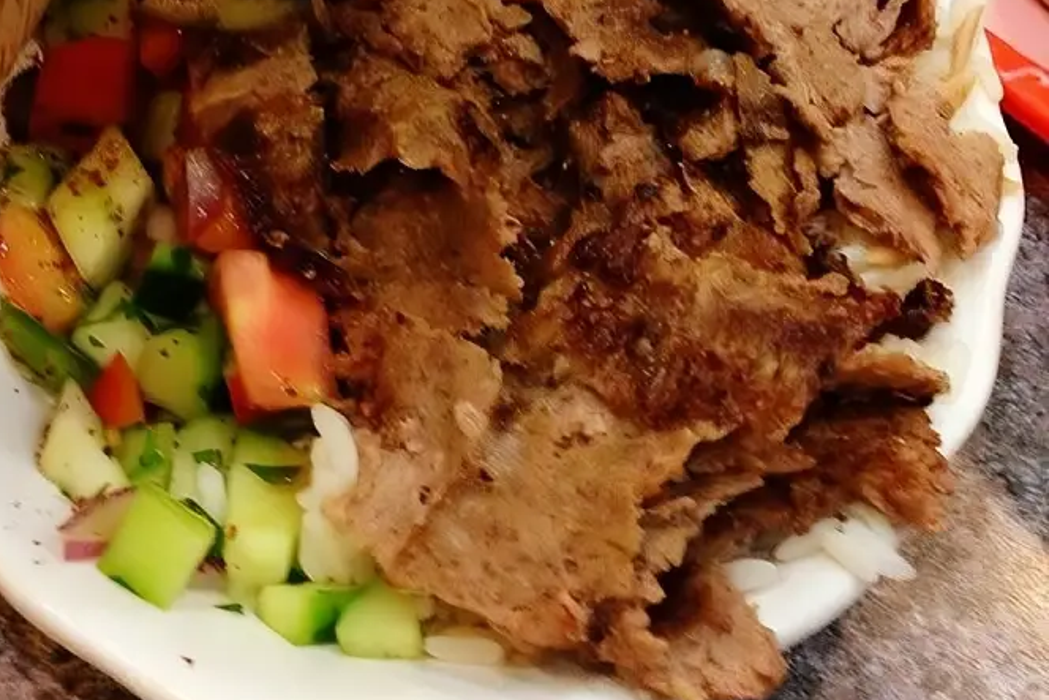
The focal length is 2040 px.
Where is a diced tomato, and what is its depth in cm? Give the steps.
Pixel: (274, 332)
Edge pixels: (239, 252), (305, 406)
Apparent size = sqrt((305 - 239)**2 + (406 - 252)**2) = 168 px
Real size ~ 3.7 cm
Distance from the camera = focal length * real size / apparent size = 2040 * 3.7 / 168 = 44.9 cm
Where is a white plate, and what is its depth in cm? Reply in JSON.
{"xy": [236, 650], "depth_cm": 41.4}
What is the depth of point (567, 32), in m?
0.47
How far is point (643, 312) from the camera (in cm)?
43.4
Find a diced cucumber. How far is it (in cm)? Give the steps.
Pixel: (101, 207)
Edge pixels: (89, 285), (117, 130)
Apparent size = sqrt((117 - 89)**2 + (285 - 130)**2) = 158 px
Real size ~ 3.7 cm
Distance from the camera = focal length * real size / apparent size = 2040 * 3.7 / 158 = 47.8 cm
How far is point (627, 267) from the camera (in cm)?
43.9
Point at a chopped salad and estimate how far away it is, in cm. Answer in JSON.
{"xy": [179, 272], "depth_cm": 46.7}
